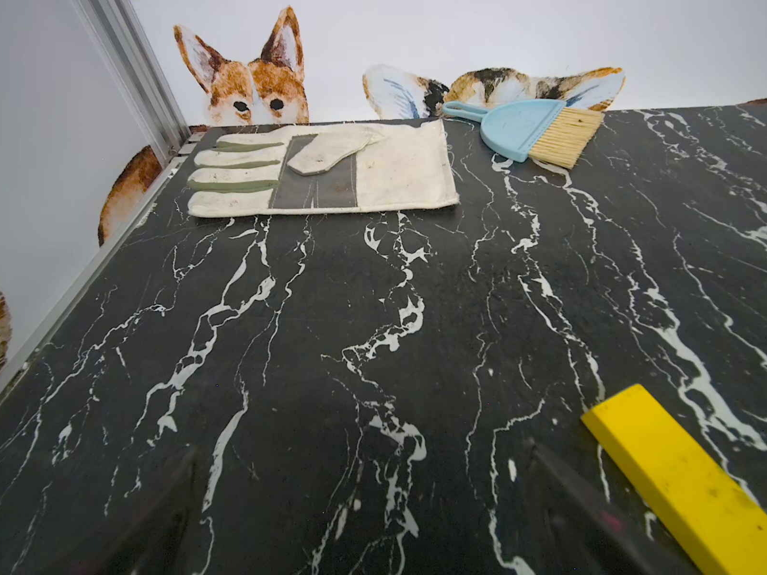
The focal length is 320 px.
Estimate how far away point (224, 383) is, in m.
0.186
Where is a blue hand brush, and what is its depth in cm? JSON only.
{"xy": [542, 130], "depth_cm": 31.7}
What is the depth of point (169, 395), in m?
0.185
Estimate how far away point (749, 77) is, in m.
0.348
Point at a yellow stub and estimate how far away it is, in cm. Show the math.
Position in the image: (724, 532)
Opposite edges: (667, 528), (725, 472)
Size in pixels = sqrt((725 - 667)**2 + (528 - 472)**2) = 81 px
Real size ~ 3.2 cm
Distance from the camera = focal length * real size / size in pixels = 320 * 3.2 / 81 = 12.6 cm
